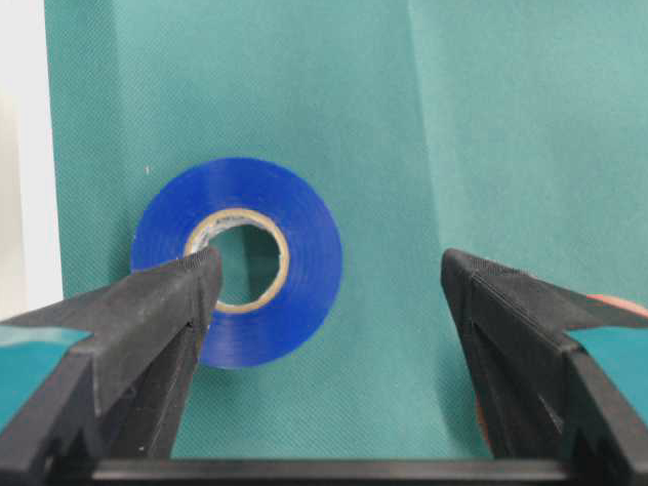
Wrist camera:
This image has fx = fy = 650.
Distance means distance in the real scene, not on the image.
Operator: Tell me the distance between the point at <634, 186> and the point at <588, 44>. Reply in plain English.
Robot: Roughly 5.9 centimeters in a straight line.
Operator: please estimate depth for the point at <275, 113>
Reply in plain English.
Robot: The depth is 25.6 centimeters.
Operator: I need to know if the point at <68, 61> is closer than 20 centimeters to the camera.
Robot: nope
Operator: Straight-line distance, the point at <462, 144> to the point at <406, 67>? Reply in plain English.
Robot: About 3.8 centimeters apart.
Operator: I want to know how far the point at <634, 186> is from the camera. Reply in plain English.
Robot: The depth is 25.2 centimeters.
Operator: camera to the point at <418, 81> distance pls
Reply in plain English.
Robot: 25.8 centimeters, roughly.
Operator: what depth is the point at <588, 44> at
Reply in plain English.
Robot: Approximately 26.0 centimeters.
